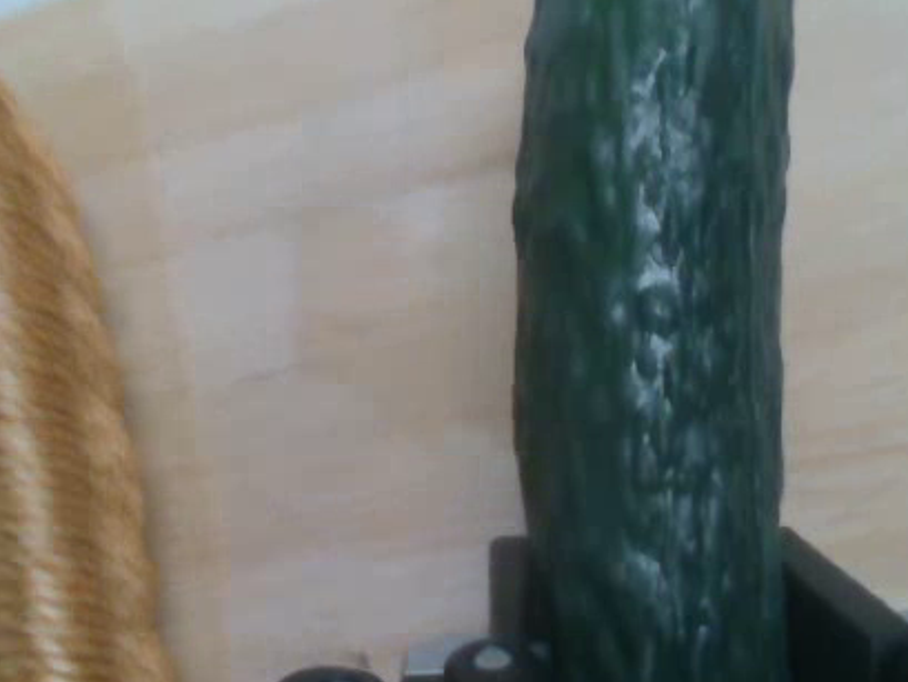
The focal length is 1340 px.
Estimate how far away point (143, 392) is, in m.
0.298
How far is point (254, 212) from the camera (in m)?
0.296
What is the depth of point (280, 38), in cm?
30.1
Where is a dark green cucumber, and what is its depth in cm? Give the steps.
Location: (653, 161)
Edge pixels: (518, 332), (777, 333)
Size in pixels = sqrt((777 - 518)**2 + (333 - 332)**2) = 259 px
Physical size ~ 3.2 cm
Depth = focal length * physical size / size in pixels = 1340 * 3.2 / 259 = 16.6 cm
